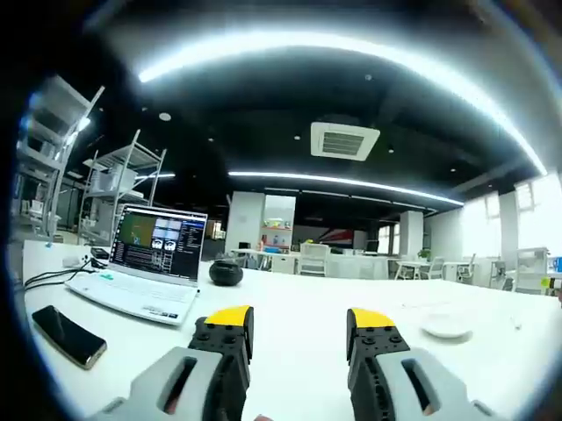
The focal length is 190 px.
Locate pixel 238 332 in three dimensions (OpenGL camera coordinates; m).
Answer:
(-0.027, -0.051, -0.074)

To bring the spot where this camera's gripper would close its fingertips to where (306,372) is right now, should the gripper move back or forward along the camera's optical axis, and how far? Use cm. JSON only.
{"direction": "forward", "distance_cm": 7.7}

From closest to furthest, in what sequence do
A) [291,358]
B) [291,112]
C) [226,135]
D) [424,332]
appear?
[291,358], [424,332], [291,112], [226,135]

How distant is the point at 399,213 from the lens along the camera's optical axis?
5743mm

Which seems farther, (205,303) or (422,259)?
(422,259)

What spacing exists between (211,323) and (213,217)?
19.517ft

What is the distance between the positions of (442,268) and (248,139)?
15.077ft

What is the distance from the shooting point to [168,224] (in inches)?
19.97

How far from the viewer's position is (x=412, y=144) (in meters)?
2.292

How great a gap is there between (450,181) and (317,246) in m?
3.431

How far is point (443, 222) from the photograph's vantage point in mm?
4761

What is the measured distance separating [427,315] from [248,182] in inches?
196.49

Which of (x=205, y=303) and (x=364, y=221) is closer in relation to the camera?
(x=205, y=303)

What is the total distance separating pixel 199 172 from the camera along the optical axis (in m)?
4.216

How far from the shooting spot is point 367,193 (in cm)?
480.7

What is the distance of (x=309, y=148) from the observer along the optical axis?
2.996 meters

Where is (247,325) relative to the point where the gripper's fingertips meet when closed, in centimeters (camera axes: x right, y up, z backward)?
(-2.2, -0.1, 4.2)

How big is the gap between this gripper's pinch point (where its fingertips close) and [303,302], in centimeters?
48.4

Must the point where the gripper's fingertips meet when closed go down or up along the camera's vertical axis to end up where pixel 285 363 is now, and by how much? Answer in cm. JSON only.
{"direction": "down", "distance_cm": 15.8}

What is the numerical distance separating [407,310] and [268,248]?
3539 millimetres

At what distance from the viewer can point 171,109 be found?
1.888 m

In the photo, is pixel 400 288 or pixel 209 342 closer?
pixel 209 342

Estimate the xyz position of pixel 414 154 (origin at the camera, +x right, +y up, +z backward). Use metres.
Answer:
(2.046, 1.198, -2.528)

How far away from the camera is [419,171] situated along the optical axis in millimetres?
3013

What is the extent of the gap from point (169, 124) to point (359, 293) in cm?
344.2

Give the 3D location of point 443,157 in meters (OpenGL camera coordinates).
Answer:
(2.602, 1.180, -2.309)

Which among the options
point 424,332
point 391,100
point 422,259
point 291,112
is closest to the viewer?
point 424,332
